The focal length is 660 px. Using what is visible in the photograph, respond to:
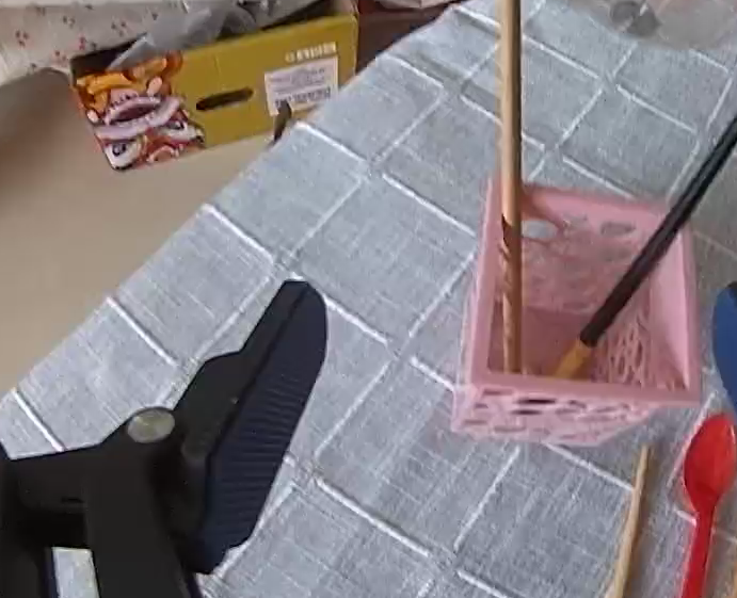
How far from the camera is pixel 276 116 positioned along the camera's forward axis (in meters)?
0.64

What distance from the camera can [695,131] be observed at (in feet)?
1.17

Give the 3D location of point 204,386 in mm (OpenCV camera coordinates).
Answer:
(-24, 14, 96)

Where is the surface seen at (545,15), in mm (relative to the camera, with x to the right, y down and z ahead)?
(115, -188, 395)

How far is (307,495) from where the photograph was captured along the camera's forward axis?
0.28 m

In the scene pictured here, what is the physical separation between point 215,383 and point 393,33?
59.1 centimetres

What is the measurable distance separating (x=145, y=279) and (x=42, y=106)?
19.34 inches

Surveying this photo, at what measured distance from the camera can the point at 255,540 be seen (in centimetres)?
27.0

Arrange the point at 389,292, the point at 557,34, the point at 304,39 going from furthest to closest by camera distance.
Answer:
the point at 304,39
the point at 557,34
the point at 389,292

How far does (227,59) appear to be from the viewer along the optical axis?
553 mm

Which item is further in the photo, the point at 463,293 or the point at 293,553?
the point at 463,293

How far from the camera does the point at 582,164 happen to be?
0.35 meters

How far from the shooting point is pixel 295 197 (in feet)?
1.11

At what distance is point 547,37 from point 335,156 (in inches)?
6.54

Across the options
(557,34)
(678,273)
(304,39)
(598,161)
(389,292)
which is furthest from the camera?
(304,39)

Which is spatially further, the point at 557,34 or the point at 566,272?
the point at 557,34

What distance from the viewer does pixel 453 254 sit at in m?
0.33

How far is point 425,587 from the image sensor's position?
0.26 meters

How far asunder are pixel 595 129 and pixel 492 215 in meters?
0.18

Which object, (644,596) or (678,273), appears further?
(644,596)

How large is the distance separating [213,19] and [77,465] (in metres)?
0.55

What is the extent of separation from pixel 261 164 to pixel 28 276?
0.39 metres

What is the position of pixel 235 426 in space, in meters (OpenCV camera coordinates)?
(-0.019, 0.018, 0.088)
